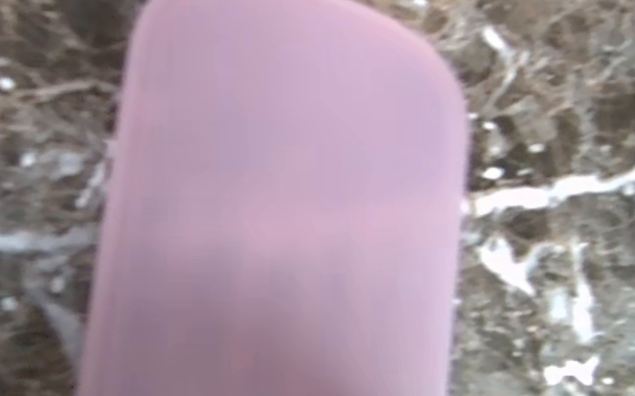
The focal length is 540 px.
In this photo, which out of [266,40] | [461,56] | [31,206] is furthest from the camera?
[461,56]

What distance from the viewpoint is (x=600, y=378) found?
0.497 feet

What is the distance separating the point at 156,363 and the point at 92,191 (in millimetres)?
34

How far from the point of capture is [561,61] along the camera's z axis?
16.1 centimetres

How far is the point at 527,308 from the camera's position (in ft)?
0.473

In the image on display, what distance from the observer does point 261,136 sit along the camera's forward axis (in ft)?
0.391

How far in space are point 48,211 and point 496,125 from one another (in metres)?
0.111

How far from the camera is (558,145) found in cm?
15.7

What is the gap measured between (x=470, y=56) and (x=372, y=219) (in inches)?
1.96

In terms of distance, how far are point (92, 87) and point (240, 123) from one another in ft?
0.100

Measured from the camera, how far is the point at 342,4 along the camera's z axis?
133 millimetres

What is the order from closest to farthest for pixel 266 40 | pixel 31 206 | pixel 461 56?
pixel 31 206
pixel 266 40
pixel 461 56

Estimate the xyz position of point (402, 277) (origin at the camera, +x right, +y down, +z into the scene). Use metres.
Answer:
(0.020, 0.018, 0.129)

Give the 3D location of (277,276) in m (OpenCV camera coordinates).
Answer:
(-0.009, 0.016, 0.115)

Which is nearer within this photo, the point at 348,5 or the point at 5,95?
the point at 5,95

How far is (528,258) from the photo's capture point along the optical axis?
0.482ft

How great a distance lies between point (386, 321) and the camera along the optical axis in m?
0.125

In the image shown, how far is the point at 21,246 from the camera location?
95 millimetres

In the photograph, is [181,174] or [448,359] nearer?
[181,174]

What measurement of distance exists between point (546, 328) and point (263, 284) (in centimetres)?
8.0

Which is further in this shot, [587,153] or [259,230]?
[587,153]

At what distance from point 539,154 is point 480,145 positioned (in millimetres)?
19

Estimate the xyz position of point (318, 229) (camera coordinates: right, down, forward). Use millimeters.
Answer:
(0, 7, 121)
